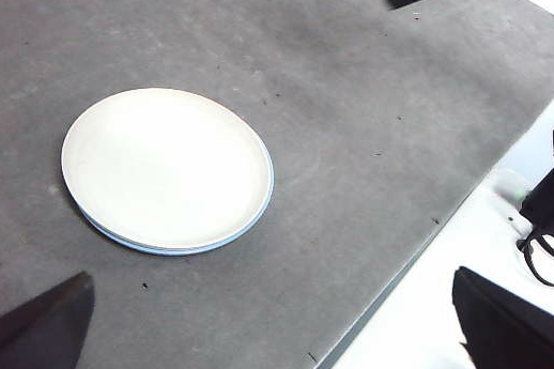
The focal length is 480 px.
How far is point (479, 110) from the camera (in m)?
0.70
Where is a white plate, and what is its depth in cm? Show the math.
Pixel: (166, 167)
Edges: (62, 172), (273, 172)
Size in pixels = 273 - 62 = 211 px
True size ~ 21.1 cm
Distance = focal length * true size / size in pixels = 480 * 21.1 / 211 = 48.0 cm
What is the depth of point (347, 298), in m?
0.46
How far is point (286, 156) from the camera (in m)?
0.56
